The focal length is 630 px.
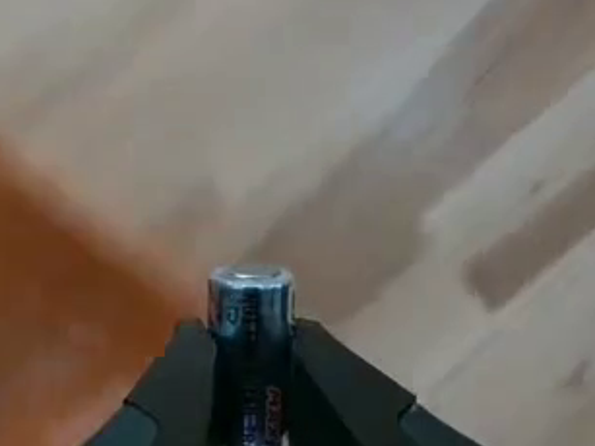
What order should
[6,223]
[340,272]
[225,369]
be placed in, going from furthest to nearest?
[340,272]
[6,223]
[225,369]

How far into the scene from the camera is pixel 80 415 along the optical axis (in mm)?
209

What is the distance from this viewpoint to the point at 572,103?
0.810 ft

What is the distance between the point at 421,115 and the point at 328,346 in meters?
0.156

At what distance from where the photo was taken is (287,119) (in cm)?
22.7

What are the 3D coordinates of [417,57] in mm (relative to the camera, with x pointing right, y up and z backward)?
(42, 59, -236)

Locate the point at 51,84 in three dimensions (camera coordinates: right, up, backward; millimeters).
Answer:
(-86, 49, -211)

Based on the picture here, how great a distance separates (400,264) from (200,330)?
0.143 meters

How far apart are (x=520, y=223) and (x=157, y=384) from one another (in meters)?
0.193

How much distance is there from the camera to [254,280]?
0.308 feet

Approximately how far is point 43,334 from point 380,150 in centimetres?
13.6

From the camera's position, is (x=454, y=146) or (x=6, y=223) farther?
(x=454, y=146)

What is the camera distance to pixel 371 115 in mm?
233

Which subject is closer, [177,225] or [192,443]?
[192,443]

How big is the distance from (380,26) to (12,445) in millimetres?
198

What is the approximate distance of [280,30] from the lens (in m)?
0.227

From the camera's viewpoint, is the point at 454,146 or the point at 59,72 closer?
the point at 59,72

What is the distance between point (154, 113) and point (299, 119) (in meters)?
0.052

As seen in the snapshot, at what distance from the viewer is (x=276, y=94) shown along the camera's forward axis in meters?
0.226

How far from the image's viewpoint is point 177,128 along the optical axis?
0.219m

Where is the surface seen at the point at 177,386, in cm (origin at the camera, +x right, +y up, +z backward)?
(-1.5, -2.0, -7.7)

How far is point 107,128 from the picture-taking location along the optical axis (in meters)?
0.214

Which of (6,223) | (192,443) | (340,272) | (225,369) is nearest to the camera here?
(192,443)
